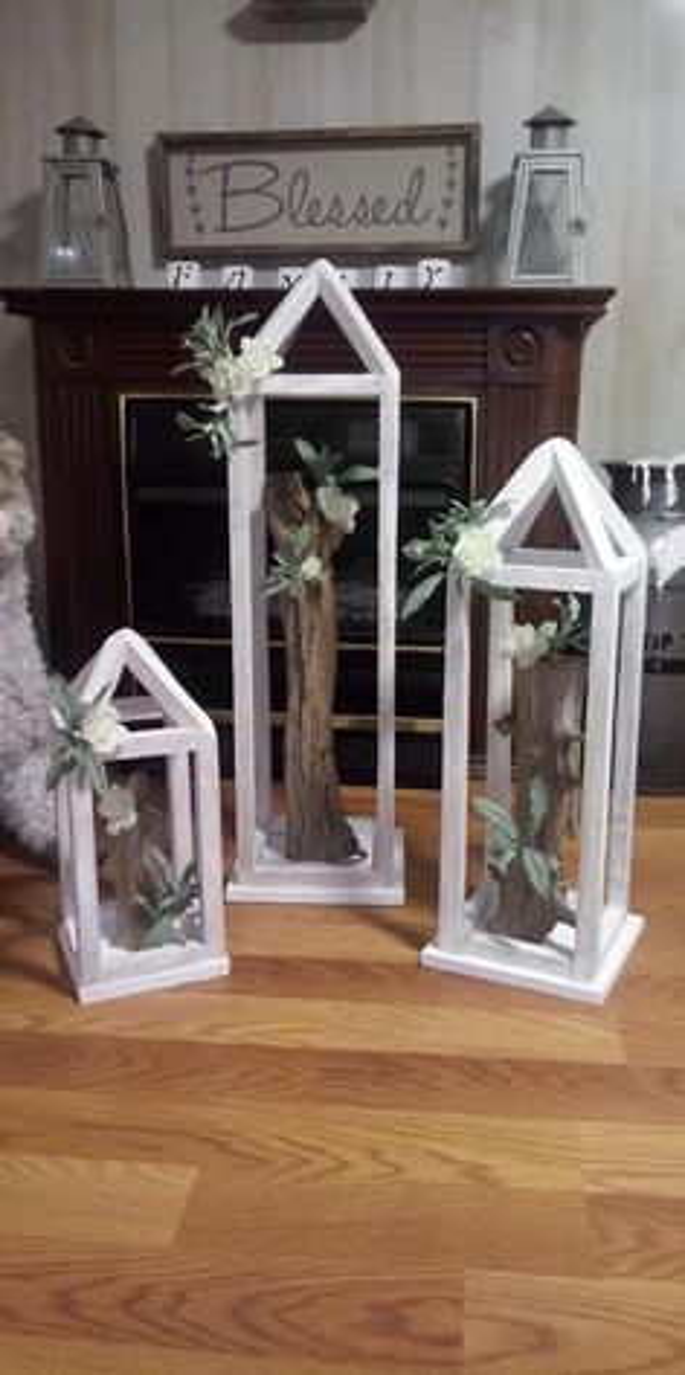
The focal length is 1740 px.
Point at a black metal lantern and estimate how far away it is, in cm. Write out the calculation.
Location: (547, 207)
Edge pixels: (544, 285), (550, 105)
Apparent span = sqrt((550 - 544)**2 + (285 - 105)**2) = 180 px
Actual span ~ 34.7 cm
Distance from the camera = focal length * actual span / apparent span = 1740 * 34.7 / 180 = 335.4 cm
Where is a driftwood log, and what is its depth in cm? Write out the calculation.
Location: (309, 686)
Edge pixels: (297, 474), (323, 860)
Apparent span = sqrt((323 - 297)**2 + (860 - 474)**2) = 387 px
Actual span ~ 59.4 cm
Distance from the camera = focal length * actual span / apparent span = 1740 * 59.4 / 387 = 267.1 cm
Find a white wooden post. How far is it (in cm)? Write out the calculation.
Location: (387, 628)
Edge pixels: (387, 378), (387, 883)
Apparent span = 883 - 378 = 505 px
Actual span ~ 73.6 cm
Distance from the camera = focal length * actual span / apparent span = 1740 * 73.6 / 505 = 253.6 cm
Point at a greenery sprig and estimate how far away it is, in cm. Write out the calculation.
Location: (326, 511)
Edge pixels: (288, 596), (341, 456)
Apparent span = sqrt((341 - 288)**2 + (596 - 456)**2) = 150 px
Actual span ~ 21.9 cm
Distance from the camera = focal length * actual span / apparent span = 1740 * 21.9 / 150 = 254.0 cm
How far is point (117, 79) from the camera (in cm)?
358.9
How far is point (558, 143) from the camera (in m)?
3.35
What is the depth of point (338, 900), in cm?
270.4
